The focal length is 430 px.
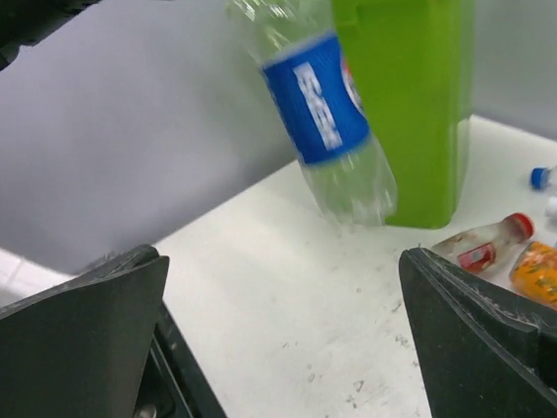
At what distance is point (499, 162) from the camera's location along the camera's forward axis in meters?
0.732

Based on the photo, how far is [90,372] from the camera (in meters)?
0.096

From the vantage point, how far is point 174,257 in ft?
2.592

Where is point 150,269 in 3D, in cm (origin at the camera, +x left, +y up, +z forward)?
(4.0, -1.9, 13.5)

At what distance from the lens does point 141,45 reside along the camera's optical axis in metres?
0.702

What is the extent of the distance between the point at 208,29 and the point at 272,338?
52.7cm

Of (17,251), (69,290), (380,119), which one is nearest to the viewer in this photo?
(69,290)

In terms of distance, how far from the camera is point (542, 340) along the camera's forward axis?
0.068 m

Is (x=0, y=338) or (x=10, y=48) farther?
(x=10, y=48)

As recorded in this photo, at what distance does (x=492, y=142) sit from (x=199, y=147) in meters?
0.553

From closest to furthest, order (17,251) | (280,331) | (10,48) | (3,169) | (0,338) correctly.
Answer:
(0,338)
(10,48)
(280,331)
(3,169)
(17,251)

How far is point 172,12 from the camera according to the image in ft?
2.309

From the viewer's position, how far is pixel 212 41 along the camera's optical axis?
2.494ft

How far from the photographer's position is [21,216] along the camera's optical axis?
2.377ft

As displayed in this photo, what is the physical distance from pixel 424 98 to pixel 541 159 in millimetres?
334

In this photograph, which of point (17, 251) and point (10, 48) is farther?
point (17, 251)

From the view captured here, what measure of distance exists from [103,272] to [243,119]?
2.540ft

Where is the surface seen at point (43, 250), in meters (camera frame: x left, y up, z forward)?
(0.417, -0.073, 0.770)

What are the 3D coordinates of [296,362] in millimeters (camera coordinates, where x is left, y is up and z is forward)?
(-23, -197, 557)

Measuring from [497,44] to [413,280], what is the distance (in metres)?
0.760

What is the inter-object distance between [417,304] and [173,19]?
2.321ft

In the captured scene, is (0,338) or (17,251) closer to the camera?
(0,338)

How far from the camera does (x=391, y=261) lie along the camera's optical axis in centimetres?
63.6
